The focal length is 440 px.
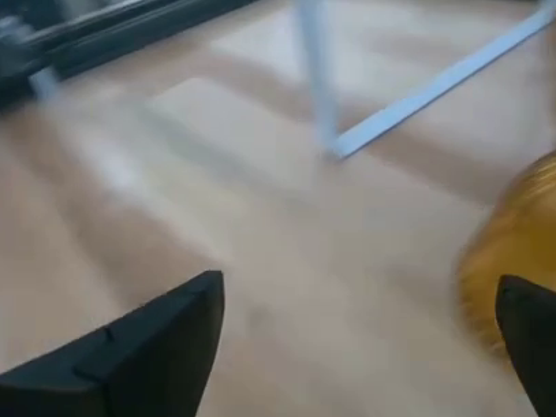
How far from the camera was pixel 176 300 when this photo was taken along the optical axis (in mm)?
88

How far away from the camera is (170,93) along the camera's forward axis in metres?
0.317

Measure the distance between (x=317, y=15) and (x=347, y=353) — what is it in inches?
5.08

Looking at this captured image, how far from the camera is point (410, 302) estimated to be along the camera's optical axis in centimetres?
14.6

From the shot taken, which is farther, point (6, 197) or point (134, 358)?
point (6, 197)

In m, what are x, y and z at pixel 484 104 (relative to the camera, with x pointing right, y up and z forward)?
(0.110, 0.055, 0.227)

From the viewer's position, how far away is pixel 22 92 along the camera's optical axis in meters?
0.356

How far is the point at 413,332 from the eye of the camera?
13.7 cm

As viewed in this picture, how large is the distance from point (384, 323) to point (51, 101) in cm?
31.2

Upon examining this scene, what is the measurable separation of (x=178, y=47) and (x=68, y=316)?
0.276m

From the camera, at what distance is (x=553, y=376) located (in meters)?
0.078

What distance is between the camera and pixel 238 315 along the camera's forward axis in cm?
15.9

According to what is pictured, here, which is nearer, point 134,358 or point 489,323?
point 134,358

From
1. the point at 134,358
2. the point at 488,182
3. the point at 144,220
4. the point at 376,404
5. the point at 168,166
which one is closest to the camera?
the point at 134,358

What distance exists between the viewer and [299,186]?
0.207m

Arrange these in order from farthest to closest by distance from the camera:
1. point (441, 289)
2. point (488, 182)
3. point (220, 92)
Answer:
point (220, 92)
point (488, 182)
point (441, 289)

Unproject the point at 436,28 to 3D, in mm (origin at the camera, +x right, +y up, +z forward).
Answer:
(116, 132, 315)

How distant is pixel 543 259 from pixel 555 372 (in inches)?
1.64

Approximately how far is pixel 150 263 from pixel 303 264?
2.59 inches

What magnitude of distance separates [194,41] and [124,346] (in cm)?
36.3

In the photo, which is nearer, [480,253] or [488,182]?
[480,253]

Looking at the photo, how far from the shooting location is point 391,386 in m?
0.126

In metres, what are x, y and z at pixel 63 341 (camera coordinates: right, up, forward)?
(-0.078, -0.049, 0.169)
